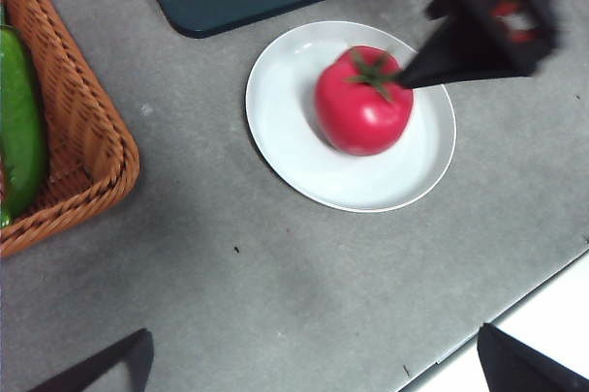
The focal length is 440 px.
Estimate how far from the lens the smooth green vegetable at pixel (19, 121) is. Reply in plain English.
It's 29.7 cm away.
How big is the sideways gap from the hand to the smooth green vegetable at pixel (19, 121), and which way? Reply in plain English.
For the smooth green vegetable at pixel (19, 121): 20.1 cm left.
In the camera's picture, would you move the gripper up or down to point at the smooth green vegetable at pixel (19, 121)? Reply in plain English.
It has to go up to point at the smooth green vegetable at pixel (19, 121).
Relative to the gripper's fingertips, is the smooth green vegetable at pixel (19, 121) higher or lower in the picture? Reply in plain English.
The smooth green vegetable at pixel (19, 121) is higher in the picture.
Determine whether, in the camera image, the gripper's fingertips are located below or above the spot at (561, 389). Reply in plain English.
In the camera image, the gripper's fingertips are above the spot at (561, 389).
